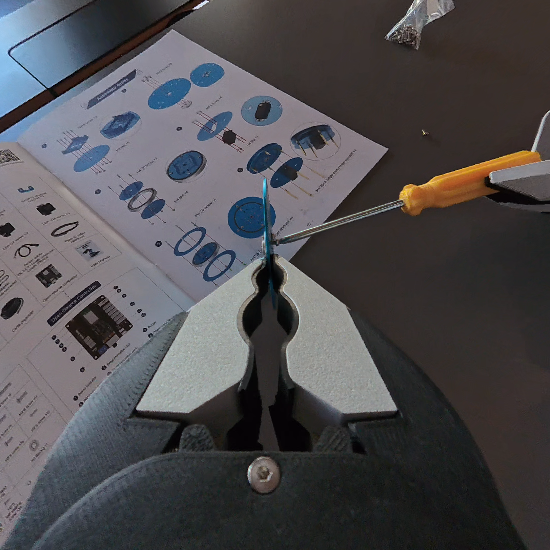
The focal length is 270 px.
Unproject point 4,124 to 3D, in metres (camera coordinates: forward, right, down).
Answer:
(0.287, -0.280, -0.155)

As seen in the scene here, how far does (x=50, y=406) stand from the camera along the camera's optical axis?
16.8cm

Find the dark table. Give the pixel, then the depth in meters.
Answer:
[440,347], 0.184 meters

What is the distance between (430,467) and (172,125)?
12.29 inches

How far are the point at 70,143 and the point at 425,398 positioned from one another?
1.124ft

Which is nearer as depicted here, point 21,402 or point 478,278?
point 21,402

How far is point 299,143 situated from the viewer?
256mm

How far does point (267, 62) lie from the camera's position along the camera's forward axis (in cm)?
29.8

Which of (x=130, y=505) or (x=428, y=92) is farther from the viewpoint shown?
(x=428, y=92)

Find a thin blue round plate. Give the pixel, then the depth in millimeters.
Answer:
(266,212), 146 millimeters

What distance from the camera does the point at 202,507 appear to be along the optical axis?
45 mm

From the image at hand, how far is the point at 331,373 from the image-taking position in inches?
2.86

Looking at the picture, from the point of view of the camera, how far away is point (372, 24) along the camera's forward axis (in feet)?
1.033

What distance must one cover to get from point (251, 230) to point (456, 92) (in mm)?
245

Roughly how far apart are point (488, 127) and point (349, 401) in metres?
0.305

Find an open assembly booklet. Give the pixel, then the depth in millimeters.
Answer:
[88, 241], 217 millimeters

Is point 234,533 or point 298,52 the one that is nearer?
point 234,533

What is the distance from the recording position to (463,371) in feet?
0.584

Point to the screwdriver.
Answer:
(458, 184)

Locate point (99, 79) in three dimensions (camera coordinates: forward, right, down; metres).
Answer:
(0.297, -0.187, -0.208)

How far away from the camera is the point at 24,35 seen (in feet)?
1.095
